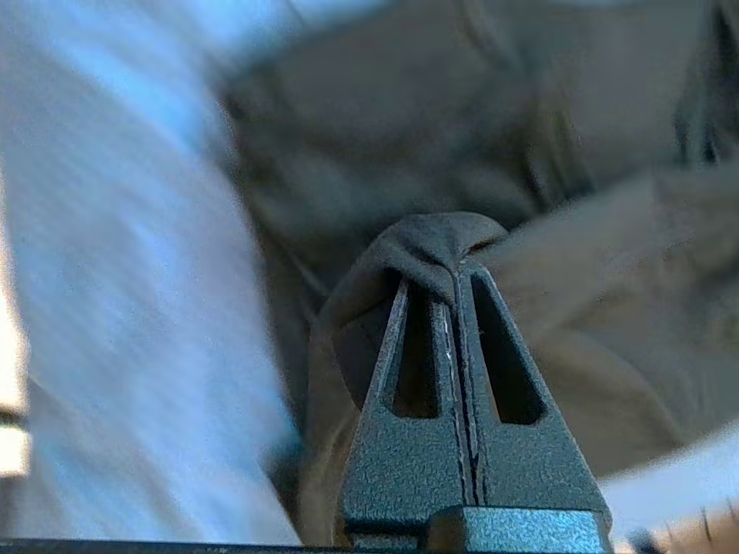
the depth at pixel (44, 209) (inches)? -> 8.9 inches
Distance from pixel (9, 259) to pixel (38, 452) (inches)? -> 3.5 inches
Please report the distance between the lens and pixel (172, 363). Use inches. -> 9.1 inches
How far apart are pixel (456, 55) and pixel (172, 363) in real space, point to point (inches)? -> 7.8 inches
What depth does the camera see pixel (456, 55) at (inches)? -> 9.5 inches
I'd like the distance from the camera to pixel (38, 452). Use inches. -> 9.4 inches
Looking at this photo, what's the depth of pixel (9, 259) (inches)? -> 9.2 inches
